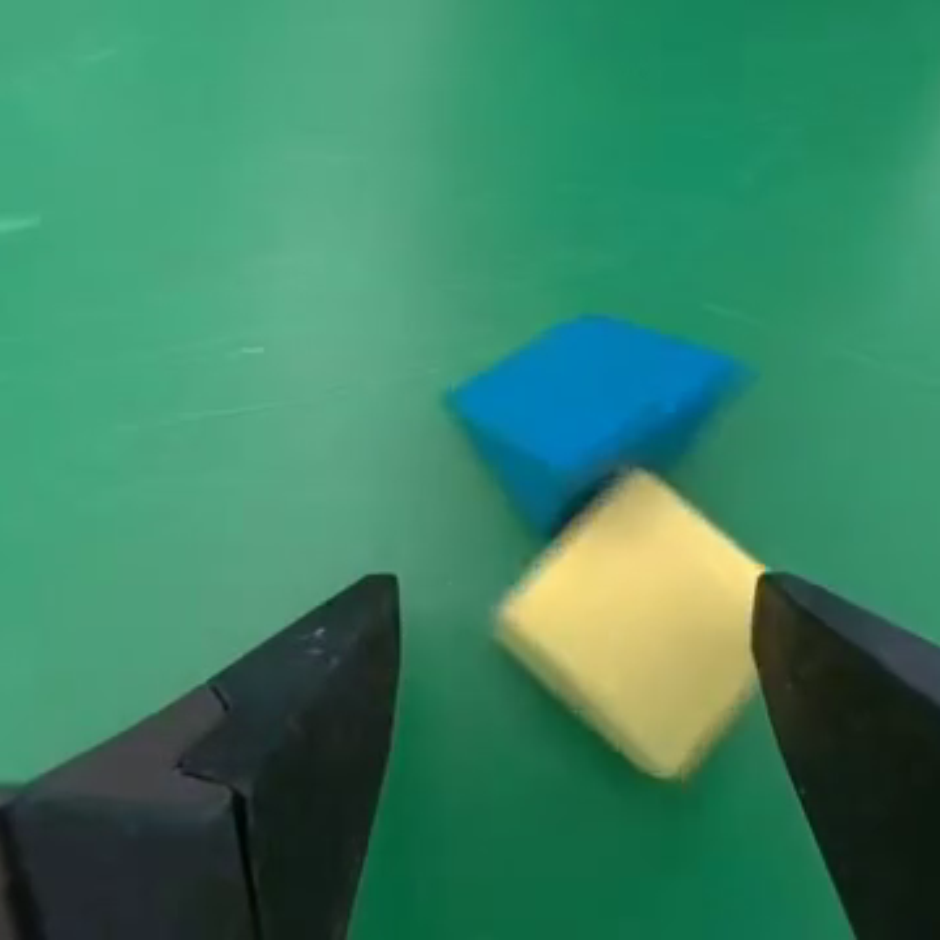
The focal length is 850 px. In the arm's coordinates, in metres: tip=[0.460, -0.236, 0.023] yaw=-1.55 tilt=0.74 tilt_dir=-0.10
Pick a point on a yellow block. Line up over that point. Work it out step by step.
Yellow block: at (635, 622)
Spot straight below the gripper: (575, 628)
Gap right in the picture ≈ 0.008 m
Gap up in the picture ≈ 0.001 m
Picture right, in the arm's axes = (cos(yaw), sin(yaw)) = (cos(-1.55), sin(-1.55)) = (0.021, -1.000)
Picture up, in the arm's axes = (-sin(yaw), cos(yaw)) = (1.000, 0.021)
Move = gap right × picture right + gap up × picture up = 0.008 × (0.021, -1.000) + 0.001 × (1.000, 0.021) = (0.001, -0.008) m
Target = tip + move = (0.460, -0.236) + (0.001, -0.008) = (0.461, -0.244) m
Length of the move = √(0.001² + (-0.008)²) = 0.008 m
Lined up to begin with (within 0.02 m)? 0.008 < 0.02, so yes
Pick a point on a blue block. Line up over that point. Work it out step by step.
Blue block: at (586, 411)
Spot straight below the gripper: (575, 628)
Gap right in the picture ≈ 0.002 m
Gap up in the picture ≈ 0.030 m
Picture right, in the arm's axes = (cos(yaw), sin(yaw)) = (cos(-1.55), sin(-1.55)) = (0.021, -1.000)
Picture up, in the arm's axes = (-sin(yaw), cos(yaw)) = (1.000, 0.021)
Move = gap right × picture right + gap up × picture up = 0.002 × (0.021, -1.000) + 0.030 × (1.000, 0.021) = (0.030, -0.001) m
Target = tip + move = (0.460, -0.236) + (0.030, -0.001) = (0.490, -0.237) m
Length of the move = √(0.030² + (-0.001)²) = 0.030 m
Lined up to begin with (within 0.02 m)? 0.030 ≥ 0.02, so no
